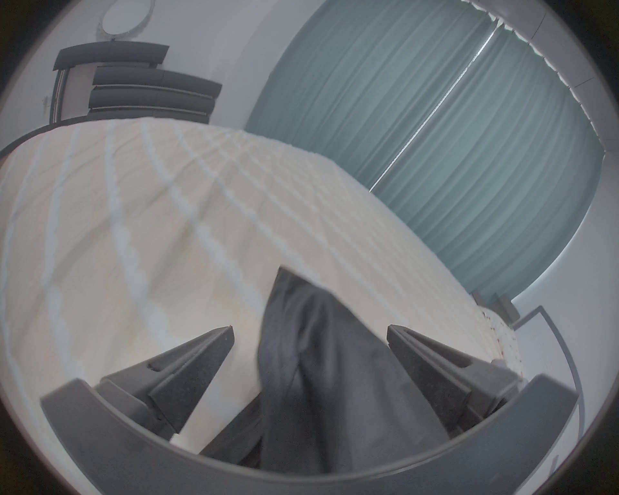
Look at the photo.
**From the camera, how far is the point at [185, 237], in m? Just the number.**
0.138

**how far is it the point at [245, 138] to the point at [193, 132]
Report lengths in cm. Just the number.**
18.3

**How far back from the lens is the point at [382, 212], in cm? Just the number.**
73.7

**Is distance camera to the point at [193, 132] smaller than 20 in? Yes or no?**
Yes.

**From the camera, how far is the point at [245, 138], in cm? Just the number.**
44.9

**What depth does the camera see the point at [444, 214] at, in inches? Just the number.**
42.5

